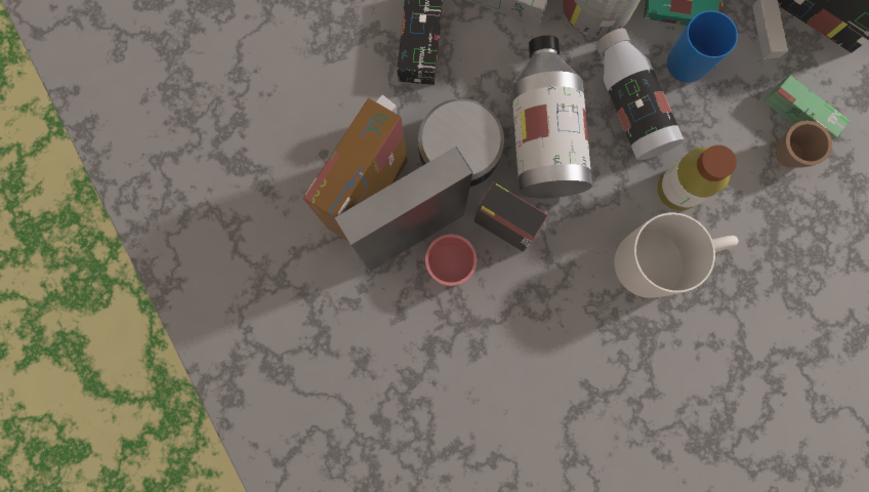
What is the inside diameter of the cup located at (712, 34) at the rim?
1.8 inches
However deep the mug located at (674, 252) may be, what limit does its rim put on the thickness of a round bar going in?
2.7 inches
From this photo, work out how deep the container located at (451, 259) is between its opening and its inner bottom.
1.2 inches
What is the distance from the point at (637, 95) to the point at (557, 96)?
3.4 inches
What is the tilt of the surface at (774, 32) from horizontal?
1 deg
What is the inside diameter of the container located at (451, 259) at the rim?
1.7 inches
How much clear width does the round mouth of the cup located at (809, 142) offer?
1.5 inches
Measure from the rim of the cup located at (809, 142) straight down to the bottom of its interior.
1.3 inches
